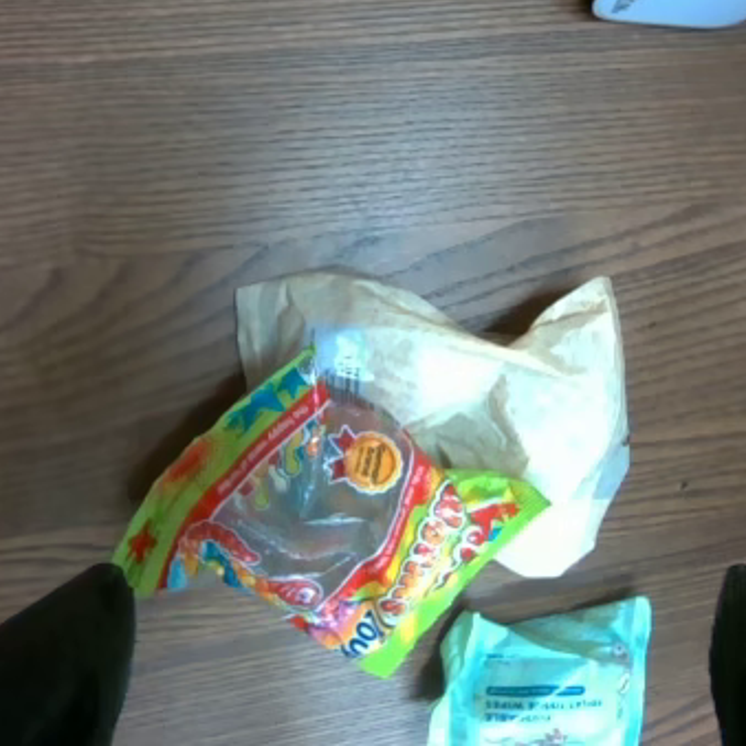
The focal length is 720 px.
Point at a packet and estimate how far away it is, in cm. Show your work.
Pixel: (544, 676)
Edge pixels: (445, 671), (643, 671)
Span in pixels = 643 - 445 = 198 px
Physical span ~ 10.7 cm
Depth = focal length * physical span / span in pixels = 720 * 10.7 / 198 = 38.9 cm
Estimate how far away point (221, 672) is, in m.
0.360
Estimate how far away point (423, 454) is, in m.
0.312
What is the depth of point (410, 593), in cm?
31.2
